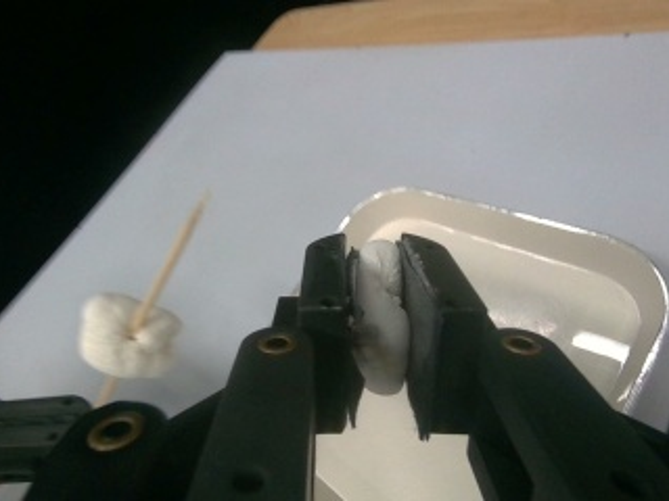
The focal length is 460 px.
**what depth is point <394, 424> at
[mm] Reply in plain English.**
Point <394, 424> lies at roughly 196mm from the camera.

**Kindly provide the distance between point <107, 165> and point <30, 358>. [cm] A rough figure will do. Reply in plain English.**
As the crow flies, point <107, 165> to point <30, 358> is 49cm.

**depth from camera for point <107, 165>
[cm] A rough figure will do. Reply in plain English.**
From where the picture was taken, point <107, 165> is about 77cm away.

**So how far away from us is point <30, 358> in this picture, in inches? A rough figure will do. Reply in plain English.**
Point <30, 358> lies at roughly 14in from the camera.

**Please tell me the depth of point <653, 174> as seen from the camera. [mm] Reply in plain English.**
Relative to the camera, point <653, 174> sits at a depth of 205mm.

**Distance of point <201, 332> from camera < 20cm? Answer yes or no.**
No.

